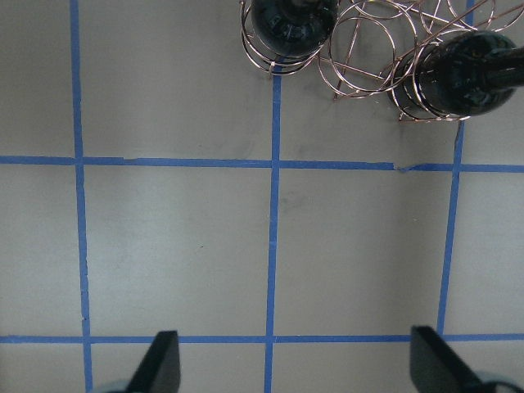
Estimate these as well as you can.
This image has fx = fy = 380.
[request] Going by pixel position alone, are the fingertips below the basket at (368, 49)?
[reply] Yes
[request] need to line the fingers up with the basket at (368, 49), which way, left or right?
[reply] Right
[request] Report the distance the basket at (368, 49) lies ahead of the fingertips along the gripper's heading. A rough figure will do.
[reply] 32 centimeters
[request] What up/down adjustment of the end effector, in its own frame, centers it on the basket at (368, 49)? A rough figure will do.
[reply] Up by 21 centimeters
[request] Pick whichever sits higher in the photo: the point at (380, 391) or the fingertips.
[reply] The fingertips
